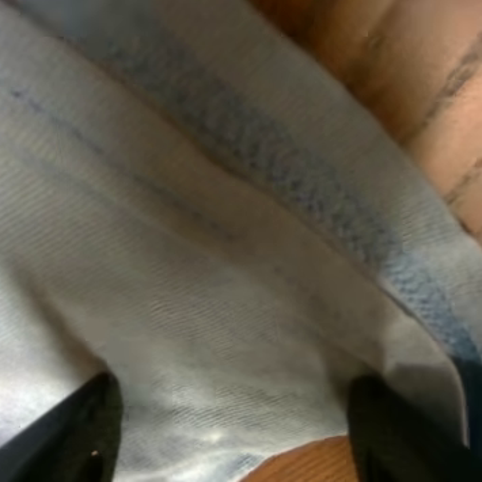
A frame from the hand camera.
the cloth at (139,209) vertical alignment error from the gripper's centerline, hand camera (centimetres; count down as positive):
-4.8
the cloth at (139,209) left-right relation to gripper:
left
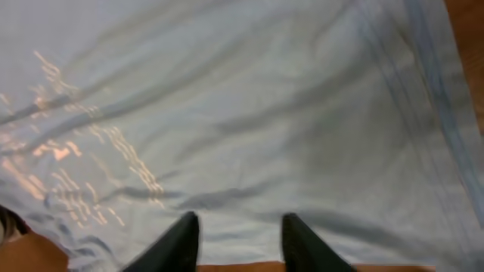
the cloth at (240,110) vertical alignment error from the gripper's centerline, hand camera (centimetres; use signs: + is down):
-1.0
